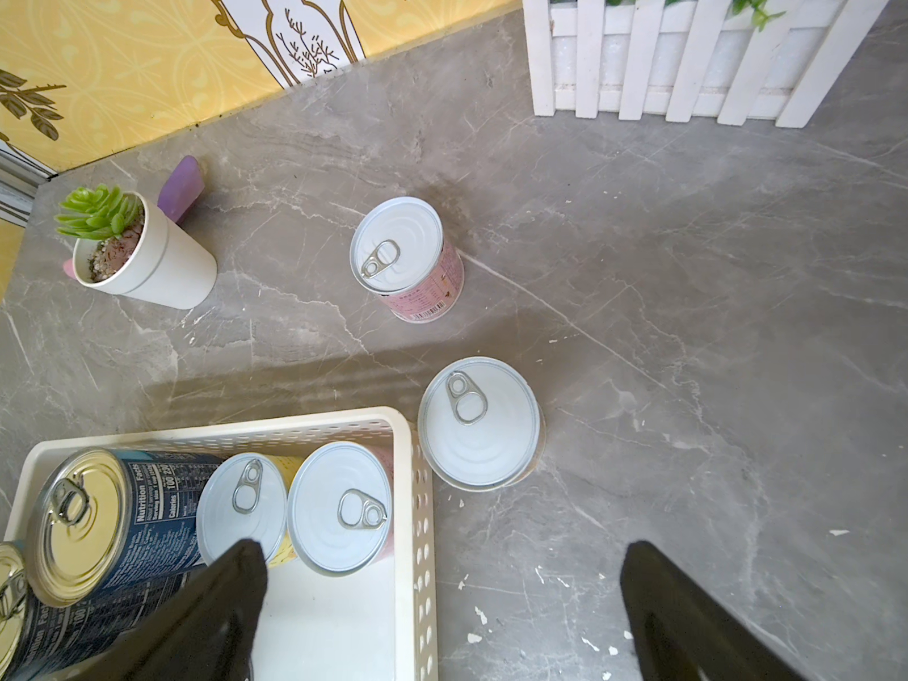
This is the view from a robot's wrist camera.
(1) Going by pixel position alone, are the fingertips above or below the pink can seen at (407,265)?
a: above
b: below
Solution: b
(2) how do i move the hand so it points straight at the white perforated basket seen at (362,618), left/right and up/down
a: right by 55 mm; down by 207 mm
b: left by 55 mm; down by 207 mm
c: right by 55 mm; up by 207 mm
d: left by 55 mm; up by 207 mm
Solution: b
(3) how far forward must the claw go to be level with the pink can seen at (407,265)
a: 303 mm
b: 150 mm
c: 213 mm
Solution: c
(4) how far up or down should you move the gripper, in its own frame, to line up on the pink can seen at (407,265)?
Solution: up by 9 mm
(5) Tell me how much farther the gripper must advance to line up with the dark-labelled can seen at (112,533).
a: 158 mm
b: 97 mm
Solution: b
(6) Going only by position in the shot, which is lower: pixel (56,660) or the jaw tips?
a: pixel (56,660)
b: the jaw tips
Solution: a
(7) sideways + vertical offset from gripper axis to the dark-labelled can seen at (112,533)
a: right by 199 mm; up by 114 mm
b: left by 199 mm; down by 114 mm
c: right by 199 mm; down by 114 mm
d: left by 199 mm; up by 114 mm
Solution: b
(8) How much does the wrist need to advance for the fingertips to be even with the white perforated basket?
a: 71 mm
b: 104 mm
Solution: b
